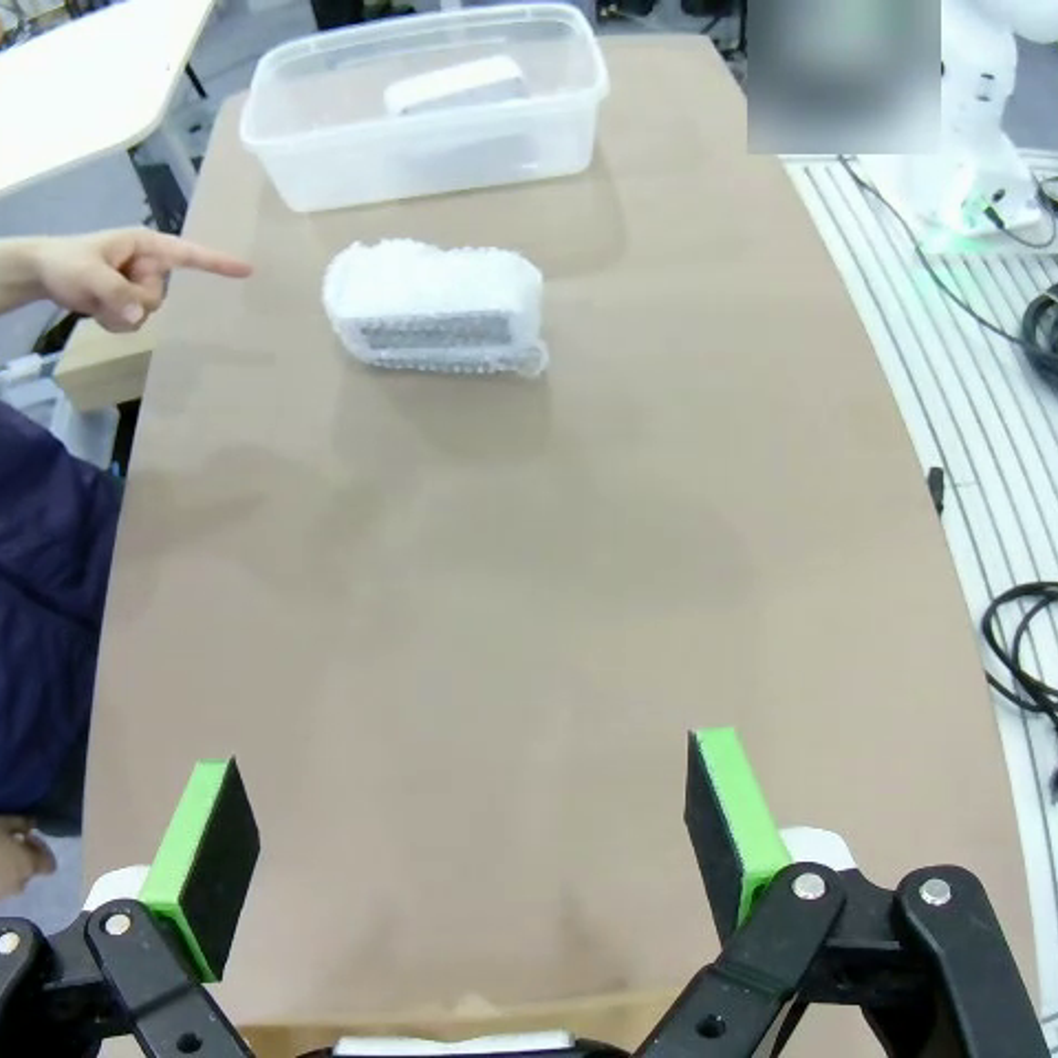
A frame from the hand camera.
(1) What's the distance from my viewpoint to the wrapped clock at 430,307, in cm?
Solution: About 53.6 centimetres.
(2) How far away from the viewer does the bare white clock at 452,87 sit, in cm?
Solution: About 66.6 centimetres.
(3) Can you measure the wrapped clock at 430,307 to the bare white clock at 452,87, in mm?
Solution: About 295 millimetres.
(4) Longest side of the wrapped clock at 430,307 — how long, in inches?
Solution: About 6.1 inches.
